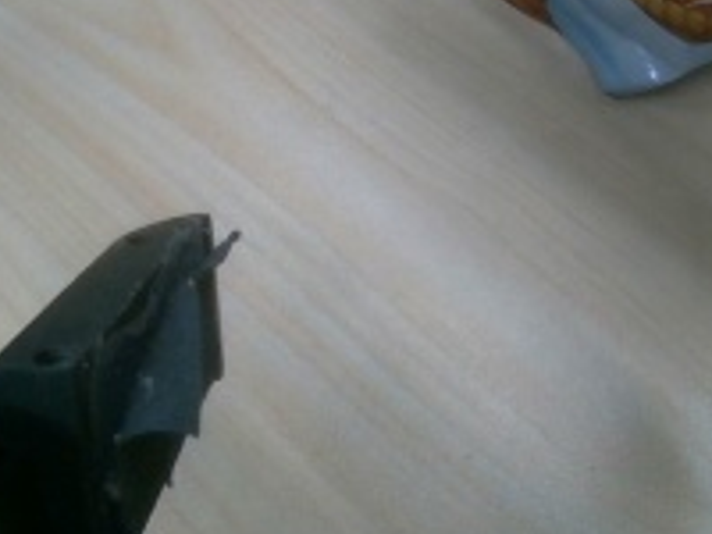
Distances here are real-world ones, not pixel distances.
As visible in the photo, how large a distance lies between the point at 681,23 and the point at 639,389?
62 mm

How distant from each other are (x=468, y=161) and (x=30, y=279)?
3.17 inches

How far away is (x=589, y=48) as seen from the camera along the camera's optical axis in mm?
146

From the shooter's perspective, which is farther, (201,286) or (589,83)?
(589,83)

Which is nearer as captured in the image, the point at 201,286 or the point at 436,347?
the point at 201,286

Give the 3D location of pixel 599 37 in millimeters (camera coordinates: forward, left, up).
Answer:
(143, -47, 44)

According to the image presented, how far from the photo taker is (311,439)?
125mm

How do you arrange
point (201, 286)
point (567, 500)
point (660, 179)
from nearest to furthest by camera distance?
point (201, 286), point (567, 500), point (660, 179)

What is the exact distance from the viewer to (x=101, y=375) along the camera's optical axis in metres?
0.066

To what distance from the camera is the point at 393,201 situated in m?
0.141

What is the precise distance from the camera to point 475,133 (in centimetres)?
14.6

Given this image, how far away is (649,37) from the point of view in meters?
0.133

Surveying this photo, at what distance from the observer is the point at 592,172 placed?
0.465 feet

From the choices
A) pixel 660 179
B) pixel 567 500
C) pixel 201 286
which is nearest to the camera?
pixel 201 286

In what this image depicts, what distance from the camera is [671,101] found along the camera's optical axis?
0.481 ft

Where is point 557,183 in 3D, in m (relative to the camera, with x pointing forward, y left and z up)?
(0.141, -0.038, 0.016)

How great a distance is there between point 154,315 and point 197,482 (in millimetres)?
55

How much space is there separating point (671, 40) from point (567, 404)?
2.58 inches

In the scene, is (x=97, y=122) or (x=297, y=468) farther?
(x=97, y=122)

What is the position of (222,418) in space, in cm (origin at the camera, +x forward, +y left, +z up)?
(12.8, 2.1, -2.4)

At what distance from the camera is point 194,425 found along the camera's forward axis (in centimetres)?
8.8

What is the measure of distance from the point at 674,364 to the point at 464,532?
44mm
